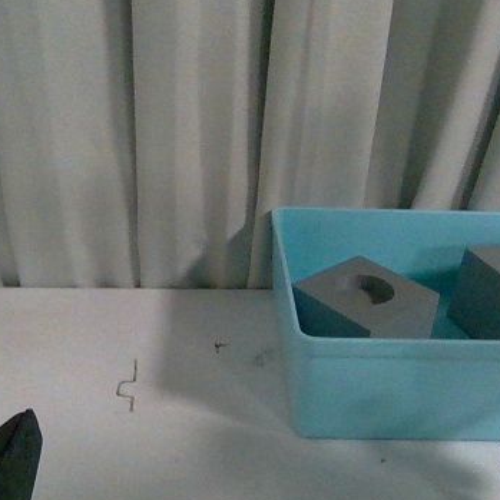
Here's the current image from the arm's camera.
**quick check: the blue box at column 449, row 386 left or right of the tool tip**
Right

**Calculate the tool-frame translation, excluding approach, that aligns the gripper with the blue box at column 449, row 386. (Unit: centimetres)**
Right 16.8 cm / down 19.5 cm

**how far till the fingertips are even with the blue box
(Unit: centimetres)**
25.1 cm

